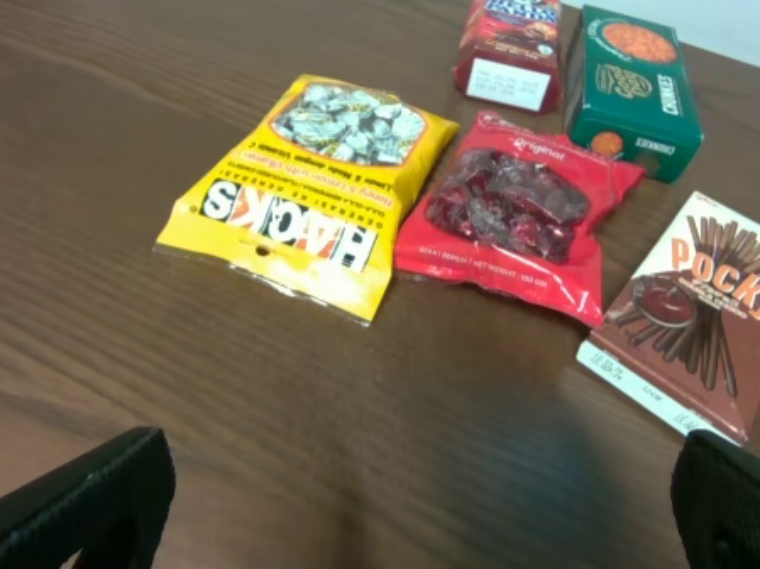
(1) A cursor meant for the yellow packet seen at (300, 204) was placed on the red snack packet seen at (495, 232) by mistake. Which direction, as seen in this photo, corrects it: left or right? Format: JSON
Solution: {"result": "left"}
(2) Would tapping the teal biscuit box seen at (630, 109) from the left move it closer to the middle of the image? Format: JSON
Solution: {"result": "no"}
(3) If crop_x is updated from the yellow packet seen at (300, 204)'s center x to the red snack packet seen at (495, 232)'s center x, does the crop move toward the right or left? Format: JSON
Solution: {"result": "right"}
